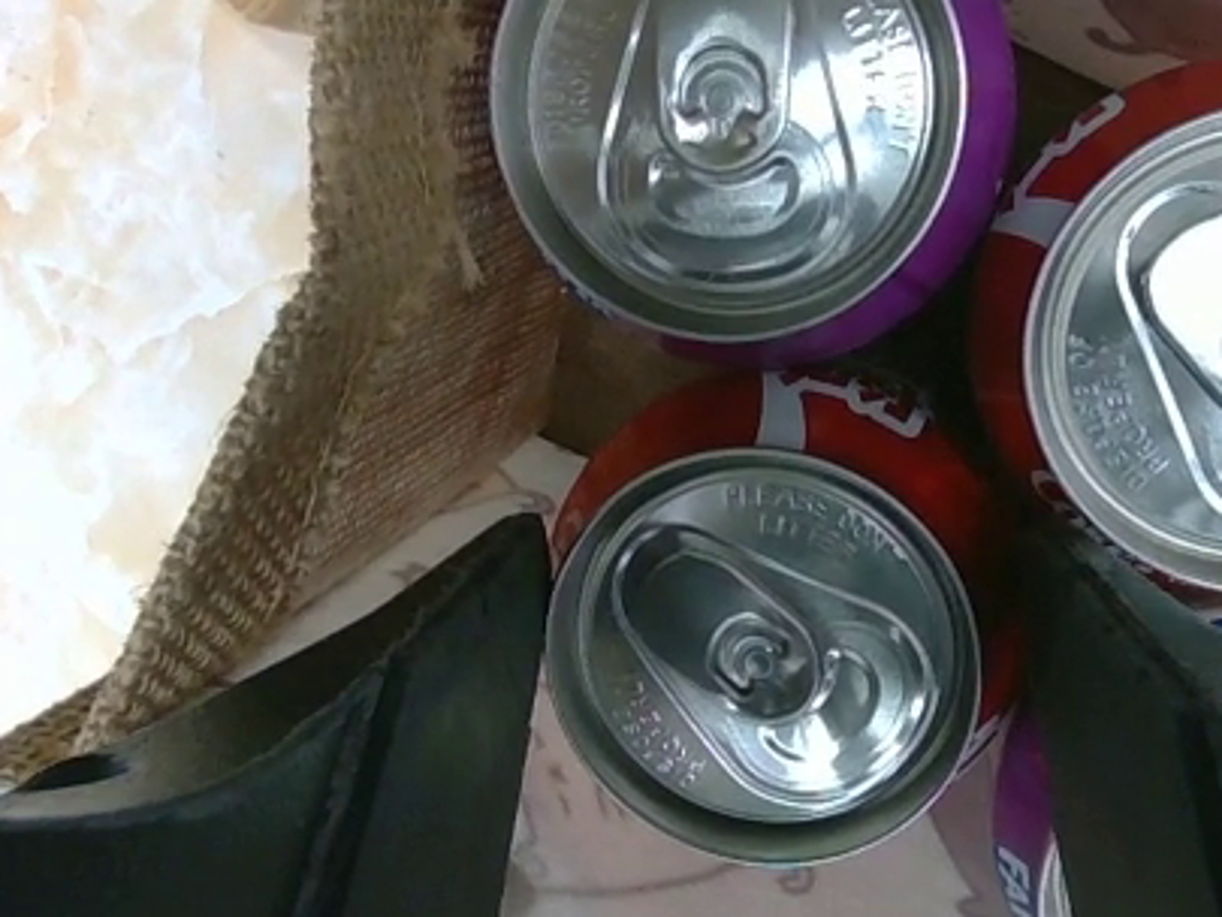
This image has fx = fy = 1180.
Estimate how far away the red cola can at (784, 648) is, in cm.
14.4
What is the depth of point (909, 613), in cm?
13.6
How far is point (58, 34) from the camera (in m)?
0.264
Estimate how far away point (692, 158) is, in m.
0.132
